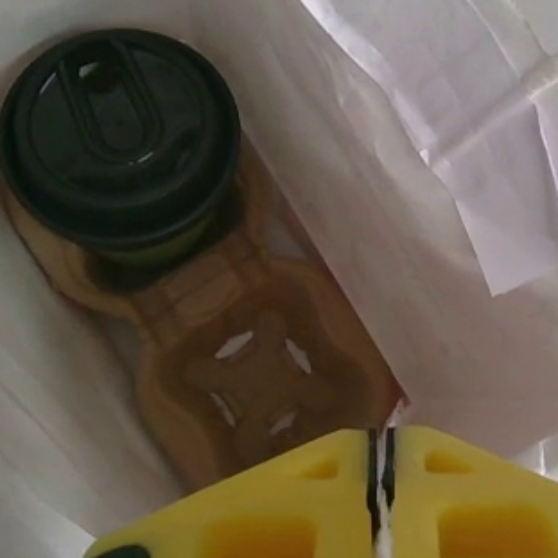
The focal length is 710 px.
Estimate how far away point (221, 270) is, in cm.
34.2
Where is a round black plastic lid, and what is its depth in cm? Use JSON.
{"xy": [121, 133], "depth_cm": 26.0}
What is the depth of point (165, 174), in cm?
26.0
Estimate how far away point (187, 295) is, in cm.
33.6
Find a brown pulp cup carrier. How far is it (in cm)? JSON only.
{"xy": [228, 325], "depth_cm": 34.5}
